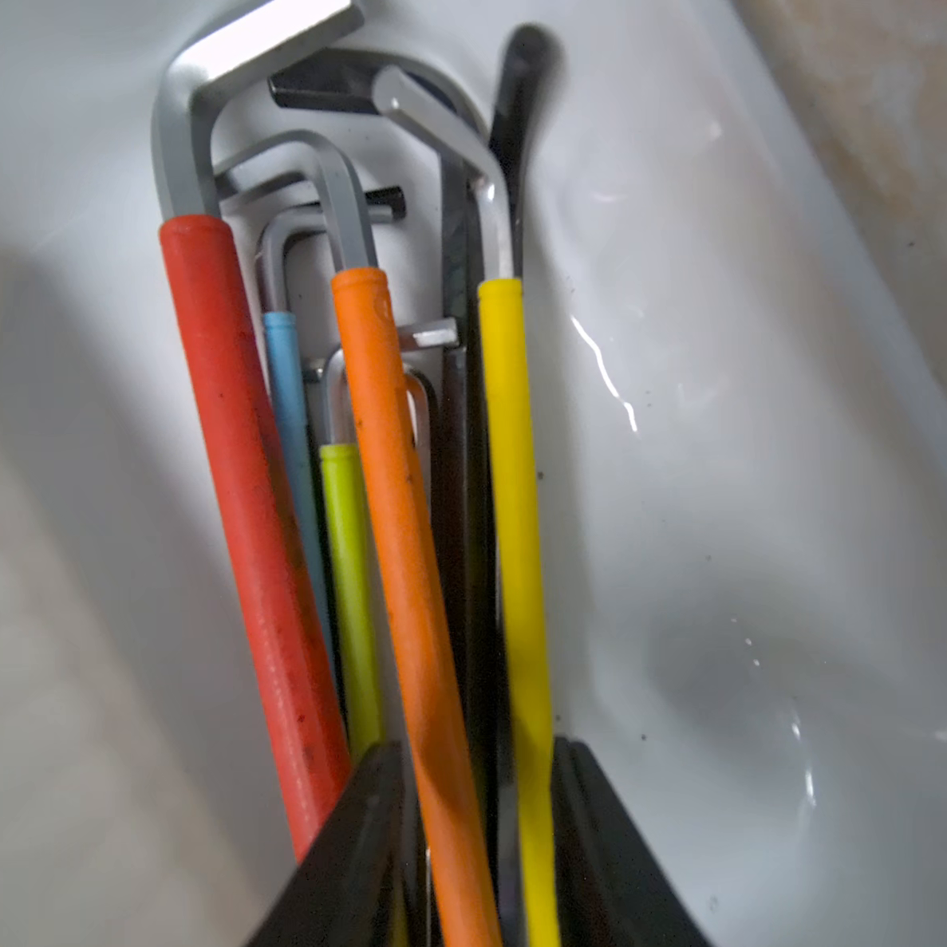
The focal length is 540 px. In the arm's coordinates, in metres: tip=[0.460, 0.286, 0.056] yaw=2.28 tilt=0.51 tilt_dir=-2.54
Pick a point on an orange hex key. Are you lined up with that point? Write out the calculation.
Orange hex key: at (392, 496)
Where the gripper would land: (450, 765)
Error right in the picture: about -0.011 m
Error up in the picture: about 0.047 m
Picture right, in the arm's axes = (cos(yaw), sin(yaw)) = (cos(2.28), sin(2.28)) = (-0.651, 0.759)
Picture up, in the arm's axes = (-sin(yaw), cos(yaw)) = (-0.759, -0.651)
Move = error right * picture right + error up * picture up = -0.011 * (-0.651, 0.759) + 0.047 * (-0.759, -0.651) = (-0.029, -0.039) m
Target = tip + move = (0.460, 0.286) + (-0.029, -0.039) = (0.431, 0.247) m
Length of the move = sqrt((-0.029)^2 + (-0.039)^2) = 0.049 m
Lined up (within 0.02 m)? 0.049 >= 0.02, so no
